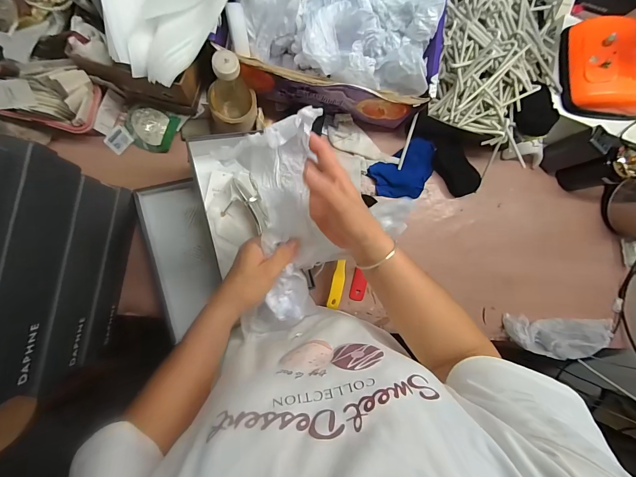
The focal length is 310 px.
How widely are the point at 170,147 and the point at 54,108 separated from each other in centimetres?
19.0

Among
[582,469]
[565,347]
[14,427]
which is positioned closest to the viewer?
[582,469]

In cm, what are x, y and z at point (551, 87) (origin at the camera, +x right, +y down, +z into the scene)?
(49.0, -31.7, 64.0)

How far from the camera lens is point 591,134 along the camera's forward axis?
2.099ft

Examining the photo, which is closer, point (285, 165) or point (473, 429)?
point (473, 429)

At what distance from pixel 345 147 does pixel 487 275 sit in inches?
17.86

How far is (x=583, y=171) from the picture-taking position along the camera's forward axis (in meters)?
0.696

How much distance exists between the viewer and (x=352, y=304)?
0.665m

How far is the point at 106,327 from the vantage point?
21.82 inches

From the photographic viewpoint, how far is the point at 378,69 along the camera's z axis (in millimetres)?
584

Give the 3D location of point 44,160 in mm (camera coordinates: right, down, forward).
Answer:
(-313, -90, 350)

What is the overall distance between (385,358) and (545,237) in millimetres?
701

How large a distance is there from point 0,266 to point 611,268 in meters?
1.179

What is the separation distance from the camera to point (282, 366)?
1.027 feet

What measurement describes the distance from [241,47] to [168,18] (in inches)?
4.64

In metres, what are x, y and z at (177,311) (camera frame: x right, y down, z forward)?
(-0.270, 0.139, 0.586)

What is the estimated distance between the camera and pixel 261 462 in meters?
0.218

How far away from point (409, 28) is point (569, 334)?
2.479ft

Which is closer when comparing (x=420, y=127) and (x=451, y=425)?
(x=451, y=425)

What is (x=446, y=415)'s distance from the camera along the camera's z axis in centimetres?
24.2

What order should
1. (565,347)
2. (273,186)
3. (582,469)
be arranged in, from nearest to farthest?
(582,469), (273,186), (565,347)

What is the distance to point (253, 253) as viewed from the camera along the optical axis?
0.368m
